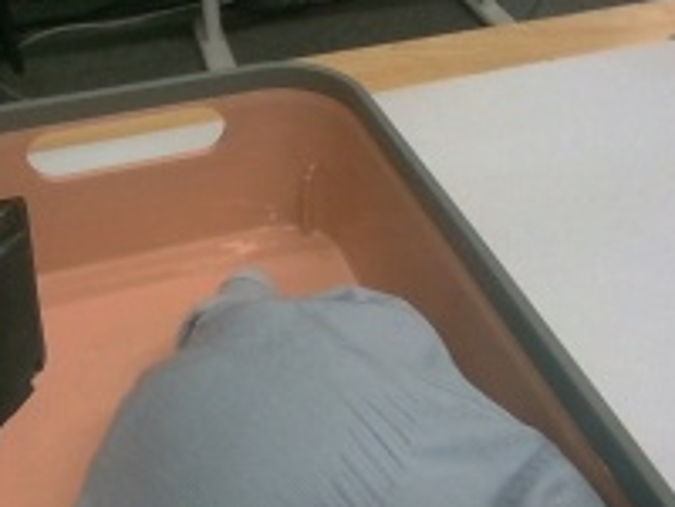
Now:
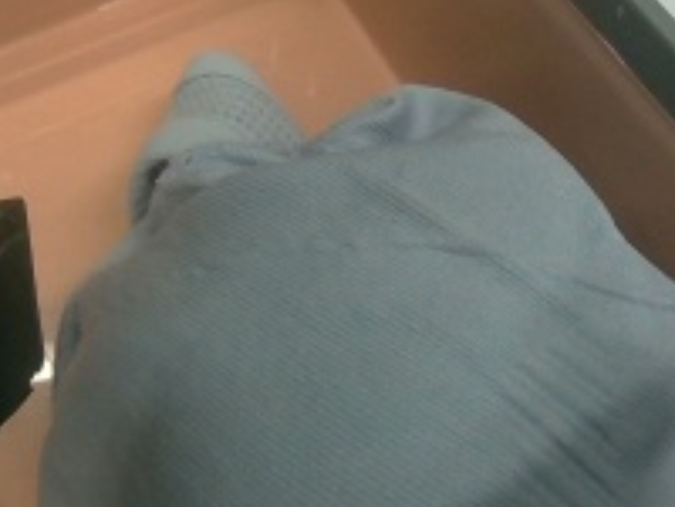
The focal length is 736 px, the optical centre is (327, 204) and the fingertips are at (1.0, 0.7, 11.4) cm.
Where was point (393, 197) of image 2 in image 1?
[320, 318]
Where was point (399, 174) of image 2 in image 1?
[328, 308]
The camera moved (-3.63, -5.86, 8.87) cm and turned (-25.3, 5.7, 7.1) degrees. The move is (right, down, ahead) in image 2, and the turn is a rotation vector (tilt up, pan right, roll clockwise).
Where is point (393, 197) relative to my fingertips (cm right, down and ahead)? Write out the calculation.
In image 1: (320, 318)
Lens distortion: small
Corrected for the turn = (320, 318) rotated by (25.3, -5.7, -7.1) degrees = (238, -9)
Disparity in y = -9 - 197 = -206 px
Pixels from centre = -9 - 204 = -213 px
Depth = (focal length * move down - pixels from centre * move ahead) / disparity = (736 * (-5.86) - (-213) * 8.87) / (-206) = (-4312.96 - (-1889.31)) / (-206) = -2423.65 / (-206) = 11.8 cm
Right of the camera = (x - centre x) * depth / focal length = (393 - 327) * 11.8 / 736 = 1.1 cm
Down from the camera = (y - centre y) * depth / focal length = (197 - 204) * 11.8 / 736 = -0.1 cm
From the fingertips = (right, down, depth) - fingertips = (1.1, -0.1, 11.8) - (1.0, 0.7, 11.4) = (0.1, -0.8, 0.4) cm
Would closing now pinch that exact spot? maybe
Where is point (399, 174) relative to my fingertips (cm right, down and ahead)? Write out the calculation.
In image 1: (328, 308)
Lens distortion: small
Corrected for the turn = (328, 308) rotated by (25.3, -5.7, -7.1) degrees = (245, -20)
Disparity in y = -20 - 174 = -194 px
Pixels from centre = -20 - 204 = -224 px
Depth = (focal length * move down - pixels from centre * move ahead) / disparity = (736 * (-5.86) - (-224) * 8.87) / (-194) = (-4312.96 - (-1986.88)) / (-194) = -2326.08 / (-194) = 12.0 cm
Right of the camera = (x - centre x) * depth / focal length = (399 - 327) * 12.0 / 736 = 1.2 cm
Down from the camera = (y - centre y) * depth / focal length = (174 - 204) * 12.0 / 736 = -0.5 cm
From the fingertips = (right, down, depth) - fingertips = (1.2, -0.5, 12.0) - (1.0, 0.7, 11.4) = (0.2, -1.2, 0.6) cm
Would closing now pinch that exact spot? maybe
